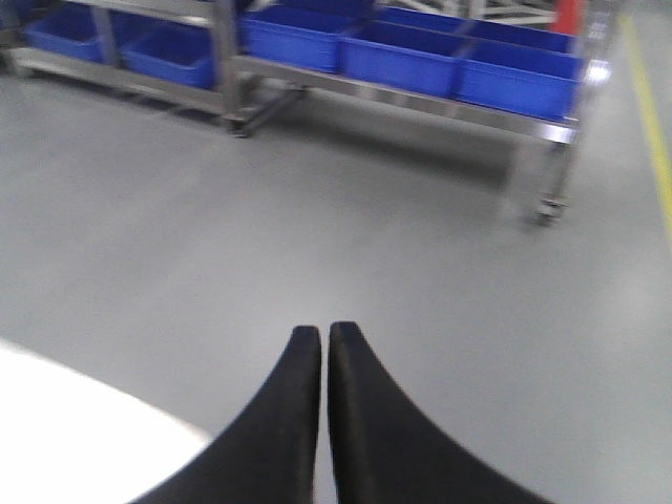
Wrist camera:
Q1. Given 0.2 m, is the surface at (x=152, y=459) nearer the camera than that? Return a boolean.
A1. False

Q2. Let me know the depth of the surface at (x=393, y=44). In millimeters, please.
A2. 2296

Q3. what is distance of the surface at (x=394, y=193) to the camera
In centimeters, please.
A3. 214.9

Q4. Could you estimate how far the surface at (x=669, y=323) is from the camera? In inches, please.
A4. 64.0

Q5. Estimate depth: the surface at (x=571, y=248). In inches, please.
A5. 75.7

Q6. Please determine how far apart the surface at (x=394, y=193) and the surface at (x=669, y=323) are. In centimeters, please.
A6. 104.2

